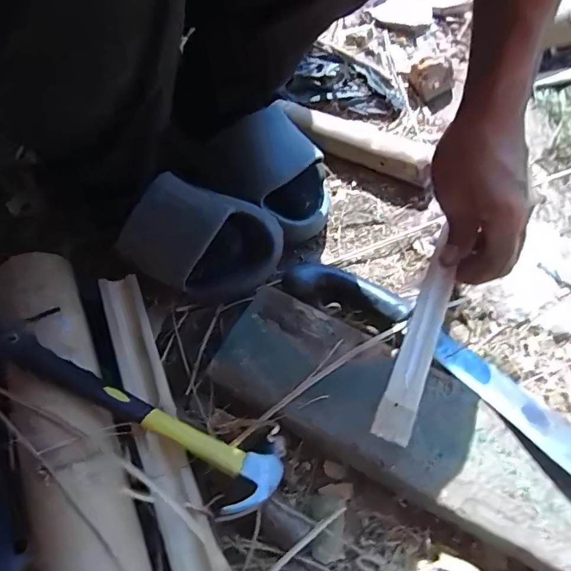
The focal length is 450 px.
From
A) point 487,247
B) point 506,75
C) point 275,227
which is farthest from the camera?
point 275,227

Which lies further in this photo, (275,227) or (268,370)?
(275,227)

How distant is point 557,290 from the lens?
51.2 cm

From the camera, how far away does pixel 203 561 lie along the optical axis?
1.181 ft

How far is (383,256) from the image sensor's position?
545 millimetres

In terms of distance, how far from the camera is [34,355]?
1.267 feet

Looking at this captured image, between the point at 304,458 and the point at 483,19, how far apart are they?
15.16 inches

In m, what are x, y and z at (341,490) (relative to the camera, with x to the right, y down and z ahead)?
(0.052, 0.193, 0.417)

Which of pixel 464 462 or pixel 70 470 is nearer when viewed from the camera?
pixel 70 470

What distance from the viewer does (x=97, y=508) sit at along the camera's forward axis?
13.26 inches

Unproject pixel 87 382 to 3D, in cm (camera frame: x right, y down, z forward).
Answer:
(-16.8, 8.3, 37.6)

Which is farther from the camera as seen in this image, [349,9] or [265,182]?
[265,182]

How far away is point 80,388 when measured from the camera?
0.374 metres

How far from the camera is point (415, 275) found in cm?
52.8

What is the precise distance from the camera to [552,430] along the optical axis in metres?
0.401

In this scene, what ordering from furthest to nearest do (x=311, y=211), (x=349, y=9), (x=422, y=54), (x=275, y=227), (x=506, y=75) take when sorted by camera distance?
(x=422, y=54) → (x=311, y=211) → (x=275, y=227) → (x=349, y=9) → (x=506, y=75)

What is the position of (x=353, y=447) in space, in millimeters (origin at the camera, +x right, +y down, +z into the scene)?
(59, 143, 394)

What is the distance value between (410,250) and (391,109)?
0.721 ft

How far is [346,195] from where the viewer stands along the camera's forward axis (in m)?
0.587

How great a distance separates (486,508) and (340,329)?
7.65 inches

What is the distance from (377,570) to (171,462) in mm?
199

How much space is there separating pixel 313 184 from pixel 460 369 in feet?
0.841

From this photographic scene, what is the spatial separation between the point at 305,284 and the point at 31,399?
282 millimetres
